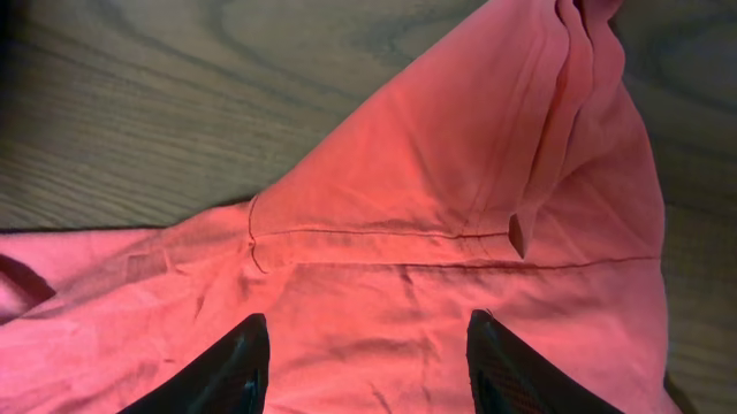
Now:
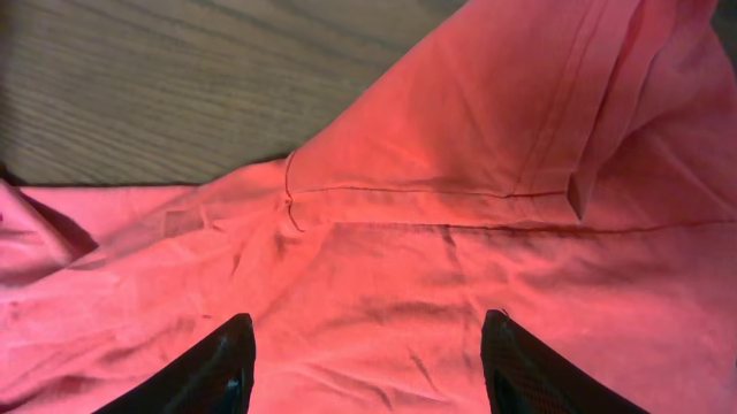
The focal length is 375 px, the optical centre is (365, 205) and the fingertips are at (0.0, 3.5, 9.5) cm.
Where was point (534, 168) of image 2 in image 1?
[479, 211]
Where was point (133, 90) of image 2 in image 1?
[97, 133]
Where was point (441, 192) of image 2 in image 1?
[396, 234]
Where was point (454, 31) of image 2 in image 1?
[405, 84]
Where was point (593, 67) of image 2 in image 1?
[528, 119]
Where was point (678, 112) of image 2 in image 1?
[601, 159]
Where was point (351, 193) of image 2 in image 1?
[312, 235]
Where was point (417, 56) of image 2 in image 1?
[372, 106]
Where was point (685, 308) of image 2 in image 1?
[616, 339]
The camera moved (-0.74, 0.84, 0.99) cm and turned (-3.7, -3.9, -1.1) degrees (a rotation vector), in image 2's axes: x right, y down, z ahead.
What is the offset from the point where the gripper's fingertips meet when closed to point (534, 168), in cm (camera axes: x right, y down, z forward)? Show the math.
Match in image 1: (479, 211)
Lens distortion: small
Corrected for the turn = (479, 211) rotated by (3.7, 3.9, 1.1) degrees = (508, 189)
Disparity in x = 508 - 534 = -26 px
Pixels from centre = 508 - 365 = 143 px
Depth = (focal length * move right - pixels from centre * move ahead) / disparity = (375 * (-0.74) - 143 * 0.99) / (-26) = (-277.5 - 141.57) / (-26) = -419.07 / (-26) = 16.1 cm
Right of the camera = (x - centre x) * depth / focal length = (534 - 365) * 16.1 / 375 = 7.3 cm
Down from the camera = (y - centre y) * depth / focal length = (168 - 205) * 16.1 / 375 = -1.6 cm
From the fingertips = (right, down, depth) - fingertips = (7.3, -1.6, 16.1) - (0.0, 3.5, 9.5) = (7.3, -5.1, 6.6) cm
Would the fingertips close on that exact spot? no
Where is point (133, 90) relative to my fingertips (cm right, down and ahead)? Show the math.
Match in image 1: (97, 133)
Lens distortion: small
Corrected for the turn = (97, 133) rotated by (3.7, 3.9, 1.1) degrees = (132, 107)
Disparity in y = 107 - 90 = 17 px
Pixels from centre = 107 - 205 = -98 px
Depth = (focal length * move down - pixels from centre * move ahead) / disparity = (375 * 0.84 - (-98) * 0.99) / 17 = (315 - (-97.02)) / 17 = 412.02 / 17 = 24.2 cm
Right of the camera ~ -15.2 cm
Down from the camera ~ -7.5 cm
From the fingertips = (right, down, depth) - fingertips = (-15.2, -7.5, 24.2) - (0.0, 3.5, 9.5) = (-15.2, -11.0, 14.7) cm
Would the fingertips close on that exact spot? no
